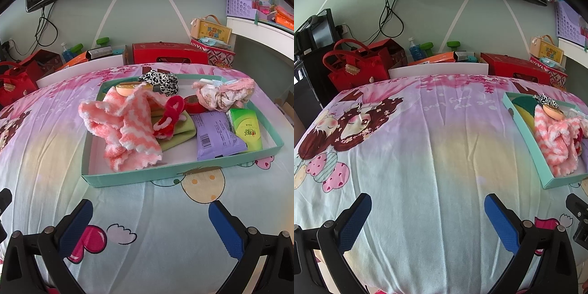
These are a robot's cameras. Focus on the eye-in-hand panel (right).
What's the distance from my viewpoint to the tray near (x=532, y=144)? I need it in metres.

0.191

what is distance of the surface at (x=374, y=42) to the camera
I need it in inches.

23.4

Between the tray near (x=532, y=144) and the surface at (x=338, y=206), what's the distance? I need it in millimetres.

316

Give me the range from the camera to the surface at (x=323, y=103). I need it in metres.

0.473

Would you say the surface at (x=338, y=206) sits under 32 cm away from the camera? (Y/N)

Y

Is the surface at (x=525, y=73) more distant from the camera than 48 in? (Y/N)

N

